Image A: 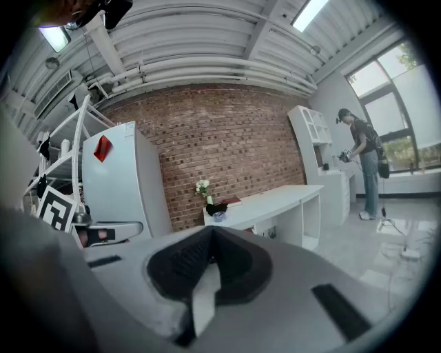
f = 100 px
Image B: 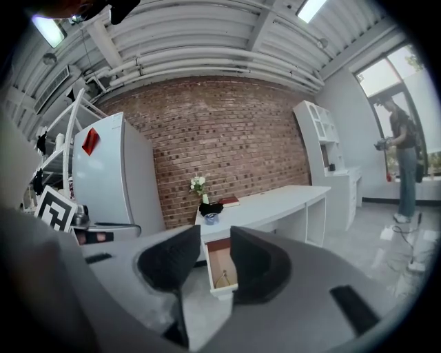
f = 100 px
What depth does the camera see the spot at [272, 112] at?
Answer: 4.3 ft
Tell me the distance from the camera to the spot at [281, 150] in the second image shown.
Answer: 4.2 ft
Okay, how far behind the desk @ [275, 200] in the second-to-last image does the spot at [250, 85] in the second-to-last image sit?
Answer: 2.0 ft
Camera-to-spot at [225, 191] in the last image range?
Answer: 3.8 ft
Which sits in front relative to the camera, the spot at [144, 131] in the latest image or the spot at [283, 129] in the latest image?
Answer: the spot at [144, 131] in the latest image
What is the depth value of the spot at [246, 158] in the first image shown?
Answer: 4.3 ft
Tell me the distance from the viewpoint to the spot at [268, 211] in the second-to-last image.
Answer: 2.2 ft
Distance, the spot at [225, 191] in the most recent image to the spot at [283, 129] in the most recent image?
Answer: 4.1 ft
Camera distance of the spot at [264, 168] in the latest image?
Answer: 4.1 ft
